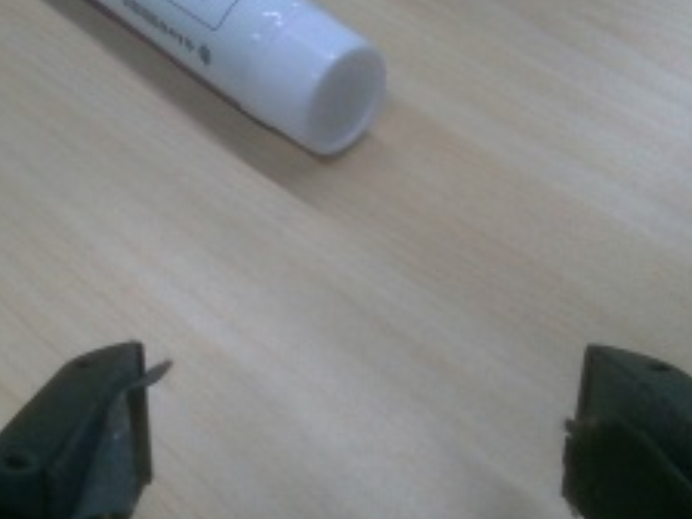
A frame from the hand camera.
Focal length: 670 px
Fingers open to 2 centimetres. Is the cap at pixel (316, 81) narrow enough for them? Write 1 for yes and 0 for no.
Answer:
0
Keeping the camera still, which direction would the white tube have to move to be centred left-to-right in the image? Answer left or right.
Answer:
right
